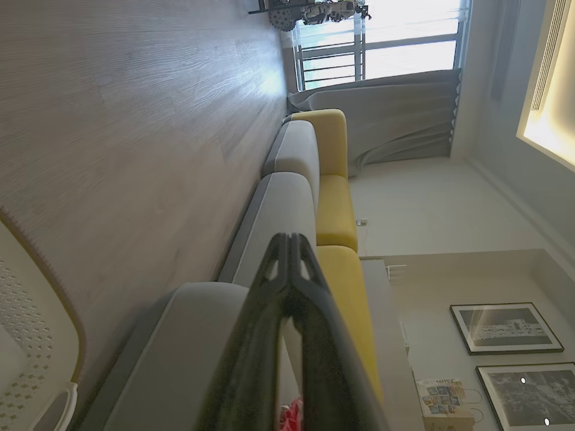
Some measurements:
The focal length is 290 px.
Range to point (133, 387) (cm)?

51.8 cm

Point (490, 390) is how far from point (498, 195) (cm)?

208.0 cm

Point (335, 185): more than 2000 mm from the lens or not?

yes

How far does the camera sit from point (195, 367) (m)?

0.541 m

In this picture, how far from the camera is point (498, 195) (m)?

3.016 m

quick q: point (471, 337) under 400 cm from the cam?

yes

